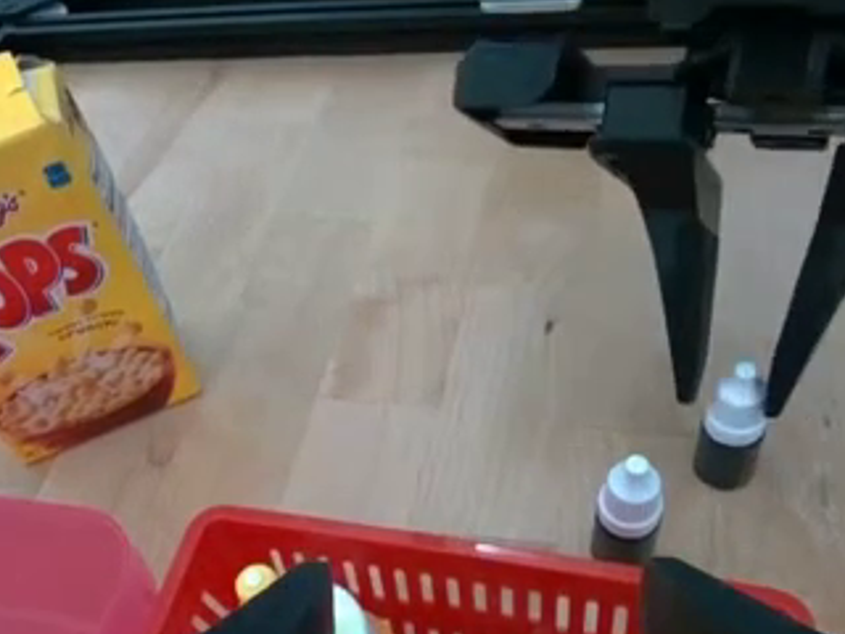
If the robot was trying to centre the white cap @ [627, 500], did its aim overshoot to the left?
yes

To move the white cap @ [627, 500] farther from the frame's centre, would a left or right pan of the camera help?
left

